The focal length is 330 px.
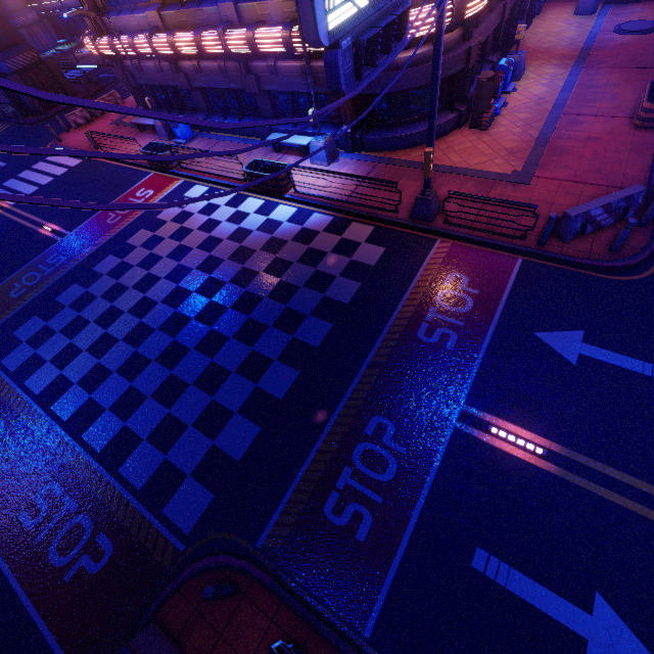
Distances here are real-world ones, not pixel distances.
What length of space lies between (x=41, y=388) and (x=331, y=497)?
1001cm

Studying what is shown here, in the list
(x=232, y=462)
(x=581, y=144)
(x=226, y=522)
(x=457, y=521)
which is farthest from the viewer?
(x=581, y=144)

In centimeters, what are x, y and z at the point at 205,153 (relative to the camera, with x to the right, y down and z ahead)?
(-97, -139, 263)

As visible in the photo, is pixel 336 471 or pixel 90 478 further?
pixel 90 478

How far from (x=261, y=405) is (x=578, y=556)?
24.0ft

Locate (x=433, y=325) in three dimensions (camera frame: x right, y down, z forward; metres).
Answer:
(3.07, -0.04, 9.40)

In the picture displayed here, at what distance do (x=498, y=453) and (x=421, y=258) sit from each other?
639 centimetres

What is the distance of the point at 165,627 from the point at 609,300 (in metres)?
12.9

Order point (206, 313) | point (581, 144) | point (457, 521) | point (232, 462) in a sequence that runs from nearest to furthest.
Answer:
point (457, 521) < point (232, 462) < point (206, 313) < point (581, 144)

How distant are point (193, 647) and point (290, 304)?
327 inches

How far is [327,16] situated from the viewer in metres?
4.54

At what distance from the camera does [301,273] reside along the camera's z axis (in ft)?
38.0

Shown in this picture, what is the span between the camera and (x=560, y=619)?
558 centimetres

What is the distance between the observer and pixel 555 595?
18.9 feet

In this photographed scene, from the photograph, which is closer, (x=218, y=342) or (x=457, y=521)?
(x=457, y=521)

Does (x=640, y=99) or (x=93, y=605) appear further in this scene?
(x=640, y=99)

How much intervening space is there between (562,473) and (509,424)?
4.23 feet

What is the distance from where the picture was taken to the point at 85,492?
8297 millimetres

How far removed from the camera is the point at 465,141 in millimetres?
14336

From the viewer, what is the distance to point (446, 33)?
1243 cm

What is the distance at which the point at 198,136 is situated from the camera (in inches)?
770

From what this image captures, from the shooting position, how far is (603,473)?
6676mm

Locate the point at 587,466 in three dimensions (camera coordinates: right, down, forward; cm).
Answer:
(540, 290, 679)
